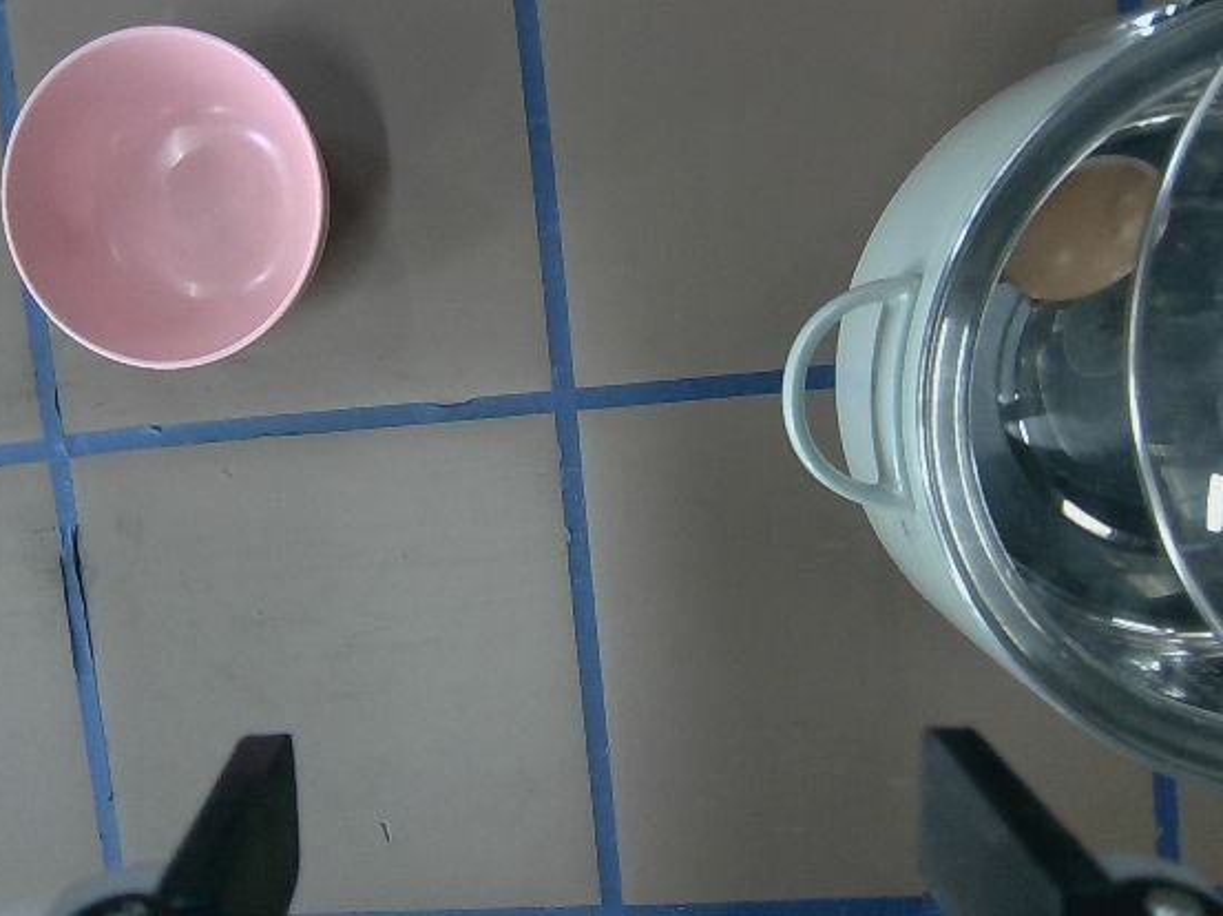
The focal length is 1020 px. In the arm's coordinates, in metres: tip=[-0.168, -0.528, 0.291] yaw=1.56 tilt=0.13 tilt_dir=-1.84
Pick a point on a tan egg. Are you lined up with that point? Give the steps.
Tan egg: at (1078, 246)
Where the gripper would land: (635, 472)
Error right in the picture ≈ 0.151 m
Error up in the picture ≈ 0.091 m
Picture right, in the arm's axes = (cos(yaw), sin(yaw)) = (cos(1.56), sin(1.56)) = (0.011, 1.000)
Picture up, in the arm's axes = (-sin(yaw), cos(yaw)) = (-1.000, 0.011)
Move = error right × picture right + error up × picture up = 0.151 × (0.011, 1.000) + 0.091 × (-1.000, 0.011) = (-0.089, 0.152) m
New position = tip + move = (-0.168, -0.528) + (-0.089, 0.152) = (-0.257, -0.376) m
Length of the move = √((-0.089)² + 0.152²) = 0.176 m
Lined up (within 0.02 m)? 0.176 ≥ 0.02, so no
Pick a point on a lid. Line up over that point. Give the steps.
Lid: at (1175, 295)
Where the gripper would land: (635, 472)
Error right in the picture ≈ 0.199 m
Error up in the picture ≈ 0.075 m
Picture right, in the arm's axes = (cos(yaw), sin(yaw)) = (cos(1.56), sin(1.56)) = (0.011, 1.000)
Picture up, in the arm's axes = (-sin(yaw), cos(yaw)) = (-1.000, 0.011)
Move = error right × picture right + error up × picture up = 0.199 × (0.011, 1.000) + 0.075 × (-1.000, 0.011) = (-0.073, 0.200) m
New position = tip + move = (-0.168, -0.528) + (-0.073, 0.200) = (-0.241, -0.328) m
Length of the move = √((-0.073)² + 0.200²) = 0.213 m
Lined up to begin with (within 0.02 m)? 0.213 ≥ 0.02, so no
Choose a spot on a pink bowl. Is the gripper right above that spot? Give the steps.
Pink bowl: at (164, 169)
Where the gripper would land: (635, 472)
Error right in the picture ≈ -0.206 m
Error up in the picture ≈ 0.135 m
Picture right, in the arm's axes = (cos(yaw), sin(yaw)) = (cos(1.56), sin(1.56)) = (0.011, 1.000)
Picture up, in the arm's axes = (-sin(yaw), cos(yaw)) = (-1.000, 0.011)
Move = error right × picture right + error up × picture up = -0.206 × (0.011, 1.000) + 0.135 × (-1.000, 0.011) = (-0.137, -0.205) m
New position = tip + move = (-0.168, -0.528) + (-0.137, -0.205) = (-0.305, -0.733) m
Length of the move = √((-0.137)² + (-0.205)²) = 0.247 m
Lined up (within 0.02 m)? 0.247 ≥ 0.02, so no
